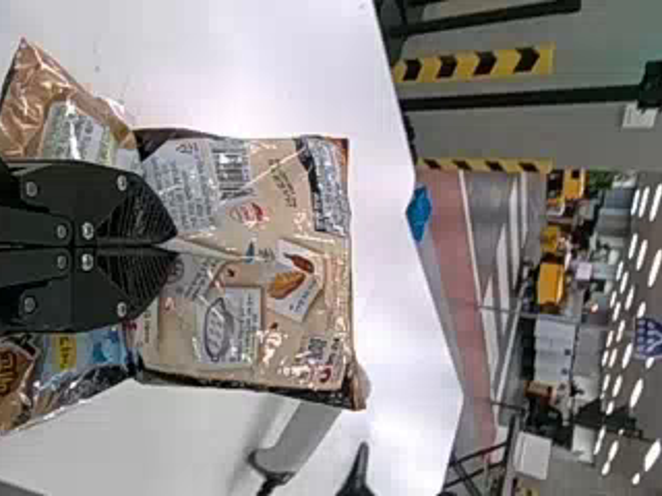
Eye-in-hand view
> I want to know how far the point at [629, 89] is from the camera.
Roughly 133.0 cm from the viewpoint.
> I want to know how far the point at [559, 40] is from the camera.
Roughly 218.7 cm from the viewpoint.
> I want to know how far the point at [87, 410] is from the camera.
Roughly 29.1 cm from the viewpoint.
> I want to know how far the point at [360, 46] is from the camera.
Roughly 54.9 cm from the viewpoint.
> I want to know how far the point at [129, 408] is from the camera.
Roughly 31.6 cm from the viewpoint.
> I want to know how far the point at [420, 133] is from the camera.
Roughly 267.5 cm from the viewpoint.
